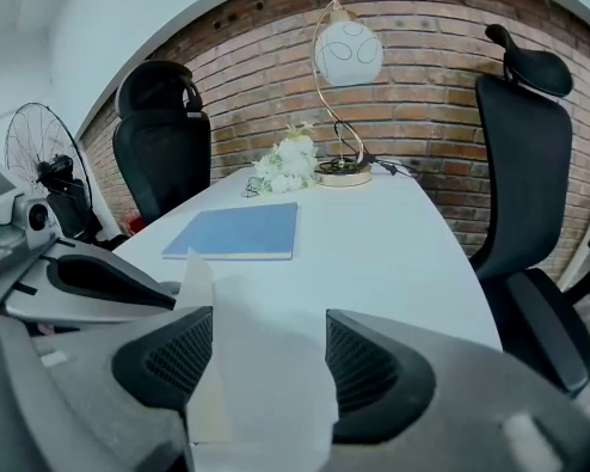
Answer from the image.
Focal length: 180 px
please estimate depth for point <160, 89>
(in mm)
It's about 337 mm away.
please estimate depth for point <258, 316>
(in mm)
It's about 165 mm away.
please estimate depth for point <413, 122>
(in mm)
It's about 491 mm away.
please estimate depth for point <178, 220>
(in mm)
It's about 366 mm away.
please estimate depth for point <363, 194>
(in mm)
It's about 362 mm away.
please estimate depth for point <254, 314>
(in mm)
It's about 167 mm away.
